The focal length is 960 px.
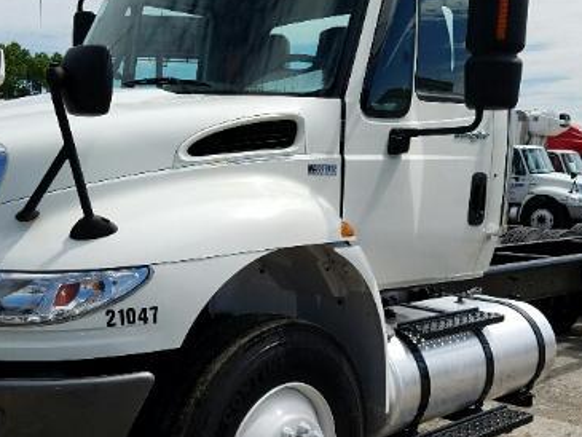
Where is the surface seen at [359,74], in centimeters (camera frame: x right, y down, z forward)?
(27, -57, 382)

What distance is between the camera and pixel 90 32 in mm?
4509

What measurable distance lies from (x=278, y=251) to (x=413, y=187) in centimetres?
102

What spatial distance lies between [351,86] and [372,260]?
74 cm

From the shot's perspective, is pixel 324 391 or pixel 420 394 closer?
pixel 324 391

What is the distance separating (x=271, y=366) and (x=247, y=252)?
40cm

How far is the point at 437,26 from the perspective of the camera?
4.22 m

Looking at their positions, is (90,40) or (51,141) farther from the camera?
(90,40)

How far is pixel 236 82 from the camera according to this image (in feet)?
12.4

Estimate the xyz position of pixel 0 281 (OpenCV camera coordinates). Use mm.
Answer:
(-839, 183, 2763)

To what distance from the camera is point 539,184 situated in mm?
22032

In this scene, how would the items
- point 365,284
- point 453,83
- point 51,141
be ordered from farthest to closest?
point 453,83 → point 365,284 → point 51,141

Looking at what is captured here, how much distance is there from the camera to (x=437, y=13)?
4.21 metres

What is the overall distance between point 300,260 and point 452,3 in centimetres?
149

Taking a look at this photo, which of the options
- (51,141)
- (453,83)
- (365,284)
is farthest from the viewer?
(453,83)

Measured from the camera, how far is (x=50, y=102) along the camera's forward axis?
3700 millimetres

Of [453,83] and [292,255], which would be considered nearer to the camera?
[292,255]

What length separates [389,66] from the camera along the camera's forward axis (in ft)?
13.0

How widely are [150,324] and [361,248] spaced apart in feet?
4.10

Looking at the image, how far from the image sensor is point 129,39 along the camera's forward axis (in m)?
4.25

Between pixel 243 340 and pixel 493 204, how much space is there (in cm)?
199

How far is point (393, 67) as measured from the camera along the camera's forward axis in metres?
3.99

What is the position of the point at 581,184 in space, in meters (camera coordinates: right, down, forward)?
(6.76, -0.79, 22.29)
